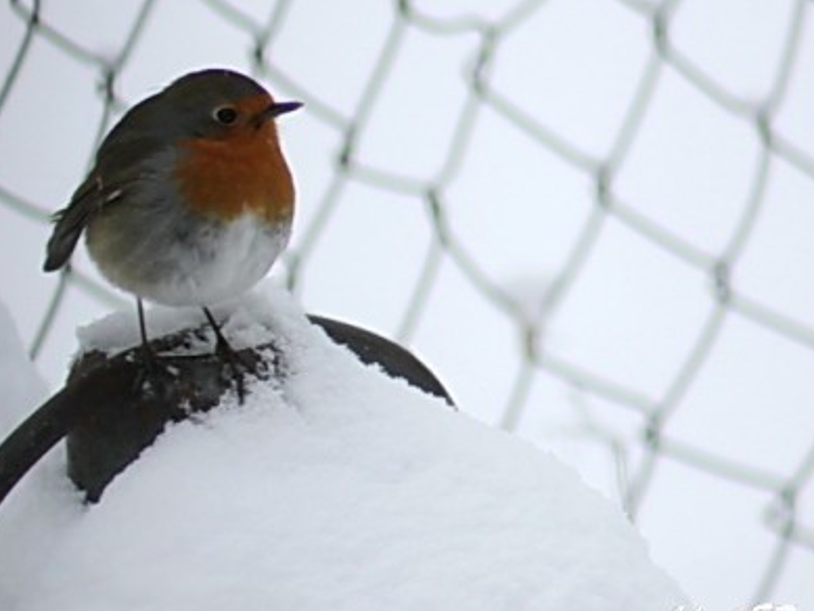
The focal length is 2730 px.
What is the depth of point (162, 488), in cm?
86.5
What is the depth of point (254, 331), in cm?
94.0
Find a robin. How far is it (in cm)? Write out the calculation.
Position in the image: (185, 197)
Edge pixels: (124, 289), (260, 86)
Apparent size = √((260 − 124)² + (289 − 86)²) = 244 px
Physical size ≈ 9.8 cm
Depth = focal length × physical size / apparent size = 2730 × 9.8 / 244 = 109.6 cm
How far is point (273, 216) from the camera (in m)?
1.092
